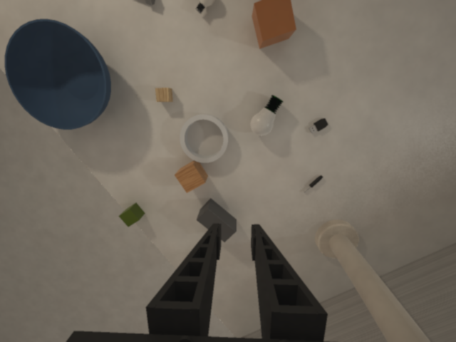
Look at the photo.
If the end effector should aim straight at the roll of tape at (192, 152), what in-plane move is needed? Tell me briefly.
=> Slide 9.0 centimeters to the left and 0.8 centimeters up.
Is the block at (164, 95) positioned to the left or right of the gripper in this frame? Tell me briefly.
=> Easy: left.
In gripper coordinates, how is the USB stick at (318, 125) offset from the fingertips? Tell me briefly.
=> 15.7 centimeters to the right, 6.2 centimeters up and 29.4 centimeters forward in the hand's frame.
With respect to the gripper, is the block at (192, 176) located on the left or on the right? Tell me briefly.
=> Easy: left.
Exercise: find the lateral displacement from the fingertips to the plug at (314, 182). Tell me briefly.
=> Just about 16.3 centimeters to the right.
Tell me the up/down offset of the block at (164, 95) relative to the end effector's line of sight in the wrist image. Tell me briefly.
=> Go 11.7 centimeters up.
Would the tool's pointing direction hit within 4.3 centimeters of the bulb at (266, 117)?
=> no
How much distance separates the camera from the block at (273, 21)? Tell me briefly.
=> Maybe 33.6 centimeters.
